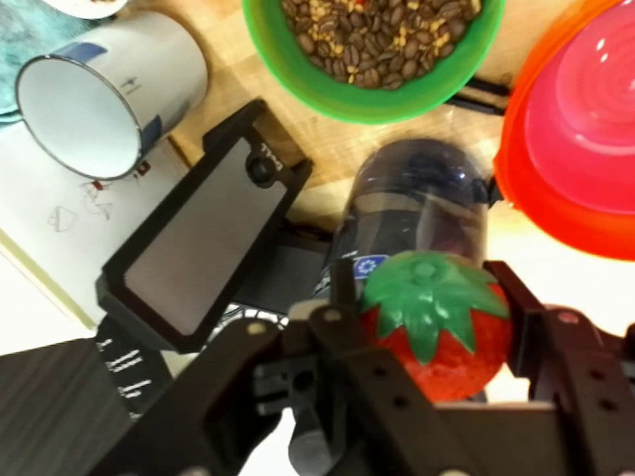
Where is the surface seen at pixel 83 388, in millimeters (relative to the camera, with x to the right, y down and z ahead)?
(-349, 225, 739)

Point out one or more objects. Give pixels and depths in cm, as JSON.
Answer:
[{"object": "strawberry", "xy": [438, 334], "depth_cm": 12.6}, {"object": "bottle", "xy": [415, 215], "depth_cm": 25.2}, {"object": "red bowl", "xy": [631, 235], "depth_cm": 27.6}]

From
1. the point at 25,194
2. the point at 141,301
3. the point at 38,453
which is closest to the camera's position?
the point at 141,301

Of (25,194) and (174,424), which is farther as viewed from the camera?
(25,194)

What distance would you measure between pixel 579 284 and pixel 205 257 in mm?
275

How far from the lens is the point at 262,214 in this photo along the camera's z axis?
0.302 metres

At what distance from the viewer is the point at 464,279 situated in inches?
5.40

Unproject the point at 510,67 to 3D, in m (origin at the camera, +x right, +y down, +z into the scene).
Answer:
(0.111, -0.098, 0.276)

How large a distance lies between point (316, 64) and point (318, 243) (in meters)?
0.129

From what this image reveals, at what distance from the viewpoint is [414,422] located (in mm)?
79

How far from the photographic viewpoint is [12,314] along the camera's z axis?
0.294 meters

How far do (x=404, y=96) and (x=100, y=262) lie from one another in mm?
204

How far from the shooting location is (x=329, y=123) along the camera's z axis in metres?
0.332

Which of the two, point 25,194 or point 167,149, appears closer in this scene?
point 25,194

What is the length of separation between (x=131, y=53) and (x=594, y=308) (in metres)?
0.366

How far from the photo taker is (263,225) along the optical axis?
0.984 feet

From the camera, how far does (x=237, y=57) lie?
321 millimetres

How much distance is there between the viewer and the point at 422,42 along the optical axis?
252 millimetres
